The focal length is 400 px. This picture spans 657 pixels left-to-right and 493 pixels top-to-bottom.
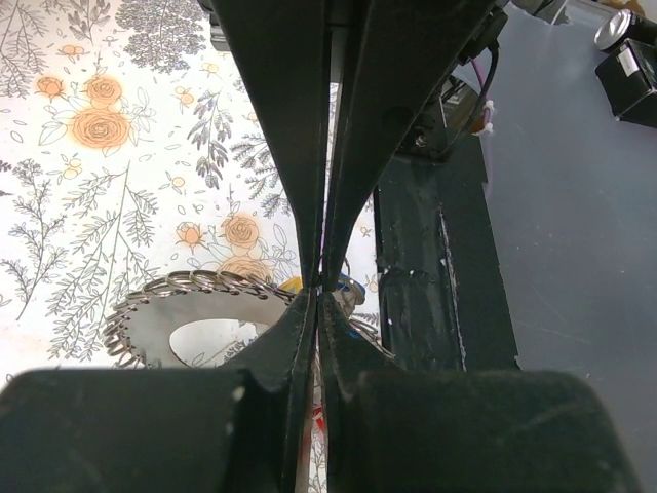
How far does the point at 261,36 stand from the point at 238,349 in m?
0.234

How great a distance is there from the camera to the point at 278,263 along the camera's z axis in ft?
1.033

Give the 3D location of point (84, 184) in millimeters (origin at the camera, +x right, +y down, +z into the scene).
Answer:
(-176, -49, 298)

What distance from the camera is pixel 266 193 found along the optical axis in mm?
339

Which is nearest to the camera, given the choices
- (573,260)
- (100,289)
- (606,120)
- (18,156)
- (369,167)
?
(369,167)

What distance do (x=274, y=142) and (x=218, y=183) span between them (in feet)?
0.783

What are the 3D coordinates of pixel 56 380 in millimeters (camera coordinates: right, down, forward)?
(-22, 11, 33)

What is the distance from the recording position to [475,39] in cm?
33.9

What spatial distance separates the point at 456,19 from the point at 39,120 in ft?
1.131

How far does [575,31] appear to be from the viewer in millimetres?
621

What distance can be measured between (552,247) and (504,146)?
0.416ft

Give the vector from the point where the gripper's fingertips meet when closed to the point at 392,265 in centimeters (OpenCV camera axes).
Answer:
(6.3, -0.5, 19.5)

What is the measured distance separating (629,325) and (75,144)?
0.527 m

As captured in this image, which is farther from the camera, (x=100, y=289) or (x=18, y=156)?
(x=18, y=156)

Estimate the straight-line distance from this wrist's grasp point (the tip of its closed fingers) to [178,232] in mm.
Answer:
189

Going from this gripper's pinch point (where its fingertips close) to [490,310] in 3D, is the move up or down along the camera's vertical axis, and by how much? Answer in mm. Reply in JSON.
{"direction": "down", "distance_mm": 35}

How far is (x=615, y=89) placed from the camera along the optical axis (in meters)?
0.551

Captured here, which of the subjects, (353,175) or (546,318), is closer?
(353,175)

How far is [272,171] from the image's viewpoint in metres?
0.350

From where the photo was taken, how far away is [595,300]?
0.395 meters

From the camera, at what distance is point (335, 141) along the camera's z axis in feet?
0.350

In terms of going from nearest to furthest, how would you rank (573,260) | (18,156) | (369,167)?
(369,167) < (18,156) < (573,260)

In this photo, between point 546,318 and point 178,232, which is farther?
point 546,318

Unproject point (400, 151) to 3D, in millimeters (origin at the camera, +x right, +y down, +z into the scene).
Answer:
(80, -98, 399)

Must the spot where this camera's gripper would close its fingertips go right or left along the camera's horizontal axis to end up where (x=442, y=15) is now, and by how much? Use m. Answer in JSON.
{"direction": "right", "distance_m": 0.023}

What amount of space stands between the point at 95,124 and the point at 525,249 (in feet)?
1.322

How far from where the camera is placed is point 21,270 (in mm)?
261
